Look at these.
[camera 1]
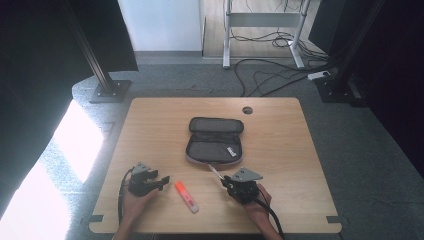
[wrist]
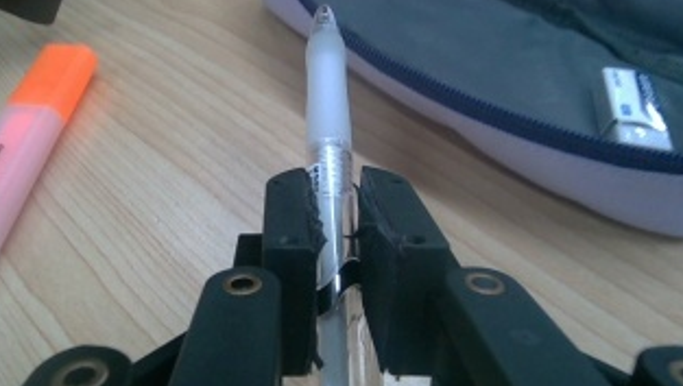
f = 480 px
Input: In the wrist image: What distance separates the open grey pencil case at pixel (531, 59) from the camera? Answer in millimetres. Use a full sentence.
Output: The open grey pencil case at pixel (531, 59) is at a depth of 217 mm.
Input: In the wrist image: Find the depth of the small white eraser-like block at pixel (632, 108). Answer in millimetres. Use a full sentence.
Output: The camera depth at the small white eraser-like block at pixel (632, 108) is 185 mm.
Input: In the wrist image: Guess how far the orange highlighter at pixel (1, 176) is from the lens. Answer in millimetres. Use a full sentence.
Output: From where the picture was taken, the orange highlighter at pixel (1, 176) is about 156 mm away.
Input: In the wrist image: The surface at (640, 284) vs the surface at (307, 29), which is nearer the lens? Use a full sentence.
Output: Weighing the surface at (640, 284) against the surface at (307, 29) for camera distance, the nearer is the surface at (640, 284).
